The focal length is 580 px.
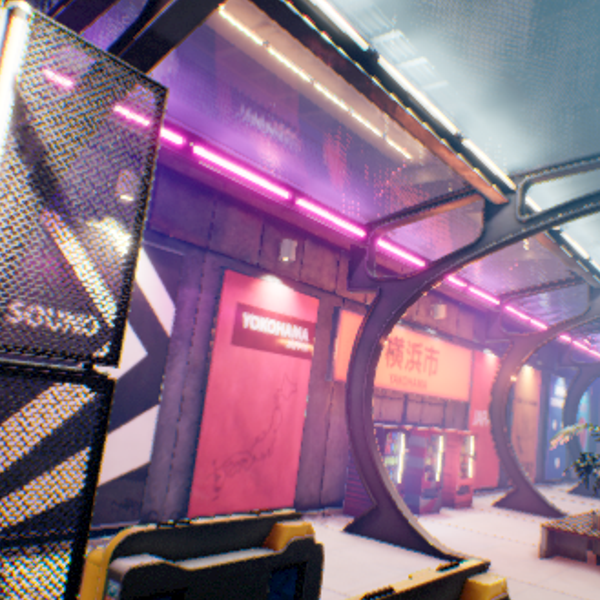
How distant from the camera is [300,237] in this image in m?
12.3

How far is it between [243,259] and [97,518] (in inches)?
194

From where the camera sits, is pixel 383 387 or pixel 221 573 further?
pixel 383 387

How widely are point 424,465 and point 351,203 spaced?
21.6ft

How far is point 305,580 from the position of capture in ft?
17.3

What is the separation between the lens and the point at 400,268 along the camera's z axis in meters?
14.8

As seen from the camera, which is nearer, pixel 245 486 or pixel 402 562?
pixel 402 562

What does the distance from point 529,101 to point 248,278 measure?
586 inches

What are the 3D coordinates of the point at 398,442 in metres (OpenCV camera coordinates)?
(2.35, 3.33, 13.41)

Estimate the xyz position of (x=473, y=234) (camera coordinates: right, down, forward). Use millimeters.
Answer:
(12399, -4621, 40293)

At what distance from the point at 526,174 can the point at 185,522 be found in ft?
28.0

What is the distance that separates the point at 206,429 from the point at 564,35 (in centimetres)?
1772

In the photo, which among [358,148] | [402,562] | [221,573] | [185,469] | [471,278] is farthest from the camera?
[358,148]

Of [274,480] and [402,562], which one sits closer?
[402,562]

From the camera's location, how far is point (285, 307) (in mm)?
11773

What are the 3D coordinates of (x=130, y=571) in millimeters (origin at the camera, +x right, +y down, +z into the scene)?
(-1108, 1816, 4012)

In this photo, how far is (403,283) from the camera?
11.6 m

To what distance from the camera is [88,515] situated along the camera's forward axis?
14.9 ft

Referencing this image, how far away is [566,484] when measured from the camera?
24734mm

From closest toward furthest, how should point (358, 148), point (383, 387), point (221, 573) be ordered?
point (221, 573) < point (383, 387) < point (358, 148)

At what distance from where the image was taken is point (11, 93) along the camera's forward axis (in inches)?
162

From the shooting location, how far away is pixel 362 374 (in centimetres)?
1178

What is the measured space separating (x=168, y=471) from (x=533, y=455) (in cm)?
1682
